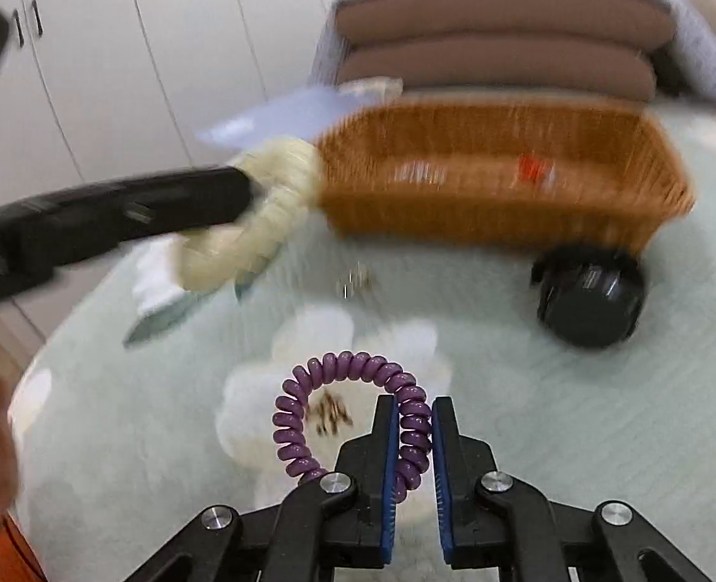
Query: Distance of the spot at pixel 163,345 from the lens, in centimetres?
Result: Approx. 26.9 cm.
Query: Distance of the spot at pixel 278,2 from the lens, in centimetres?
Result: Approx. 122.6 cm.
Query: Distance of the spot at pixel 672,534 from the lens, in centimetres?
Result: Approx. 9.1 cm.
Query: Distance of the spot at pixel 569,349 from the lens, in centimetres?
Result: Approx. 17.5 cm.
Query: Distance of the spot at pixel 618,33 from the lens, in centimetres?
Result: Approx. 42.9 cm.
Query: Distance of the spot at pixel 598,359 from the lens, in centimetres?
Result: Approx. 16.5 cm.
